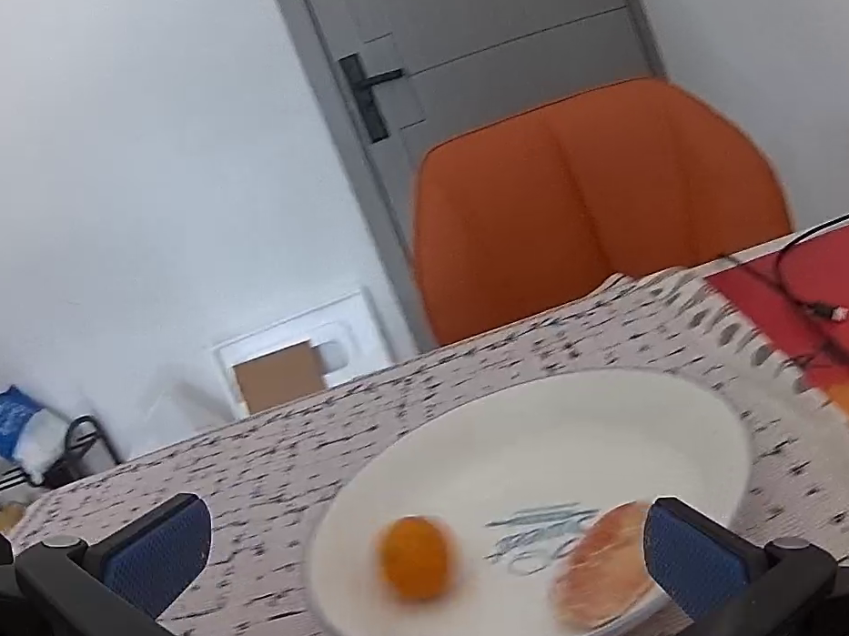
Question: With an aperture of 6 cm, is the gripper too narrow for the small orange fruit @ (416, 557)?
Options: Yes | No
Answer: No

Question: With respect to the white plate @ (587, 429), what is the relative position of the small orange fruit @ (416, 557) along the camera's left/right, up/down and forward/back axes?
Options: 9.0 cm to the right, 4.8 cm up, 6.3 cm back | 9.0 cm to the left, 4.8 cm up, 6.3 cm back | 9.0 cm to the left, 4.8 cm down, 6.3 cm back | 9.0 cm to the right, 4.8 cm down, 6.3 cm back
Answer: 9.0 cm to the left, 4.8 cm down, 6.3 cm back

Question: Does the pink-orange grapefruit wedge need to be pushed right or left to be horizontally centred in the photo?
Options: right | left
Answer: left

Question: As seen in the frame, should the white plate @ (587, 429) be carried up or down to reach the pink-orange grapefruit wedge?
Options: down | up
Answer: down

